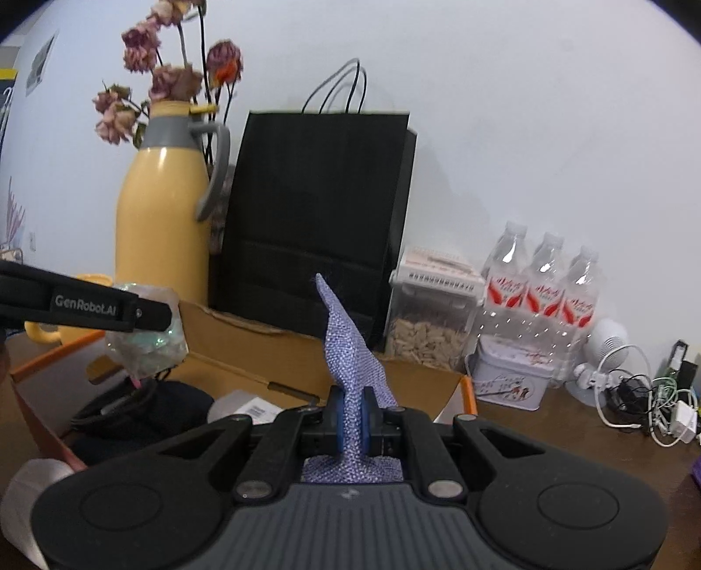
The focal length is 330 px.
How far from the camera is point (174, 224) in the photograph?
0.340 meters

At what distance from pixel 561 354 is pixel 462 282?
0.241m

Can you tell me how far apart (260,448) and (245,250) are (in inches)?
16.96

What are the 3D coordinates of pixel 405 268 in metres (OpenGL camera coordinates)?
(0.059, 0.051, -0.342)

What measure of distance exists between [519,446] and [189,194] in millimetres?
405

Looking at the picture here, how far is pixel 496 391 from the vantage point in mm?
375

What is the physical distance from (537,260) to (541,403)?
207mm

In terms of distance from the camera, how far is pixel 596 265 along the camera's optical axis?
387 mm

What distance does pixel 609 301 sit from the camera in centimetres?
41.6

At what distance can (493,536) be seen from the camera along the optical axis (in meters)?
0.040

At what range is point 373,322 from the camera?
1.386 ft

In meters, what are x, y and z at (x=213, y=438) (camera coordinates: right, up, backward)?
(-0.037, -0.032, -0.077)

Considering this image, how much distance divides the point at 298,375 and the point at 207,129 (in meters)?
0.313

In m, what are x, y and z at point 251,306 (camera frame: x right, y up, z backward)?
(-0.151, 0.014, -0.479)

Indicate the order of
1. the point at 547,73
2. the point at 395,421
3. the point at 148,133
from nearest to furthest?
the point at 395,421 → the point at 148,133 → the point at 547,73

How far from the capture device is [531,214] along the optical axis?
1.397ft

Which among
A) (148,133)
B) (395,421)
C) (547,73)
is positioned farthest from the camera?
(547,73)

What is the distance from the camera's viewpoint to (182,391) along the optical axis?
0.252 m

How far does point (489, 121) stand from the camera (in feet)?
1.317

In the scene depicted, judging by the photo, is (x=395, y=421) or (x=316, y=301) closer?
(x=395, y=421)

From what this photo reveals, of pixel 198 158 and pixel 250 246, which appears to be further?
pixel 250 246

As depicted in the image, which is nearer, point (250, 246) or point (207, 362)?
point (207, 362)

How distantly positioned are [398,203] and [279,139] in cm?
19.6
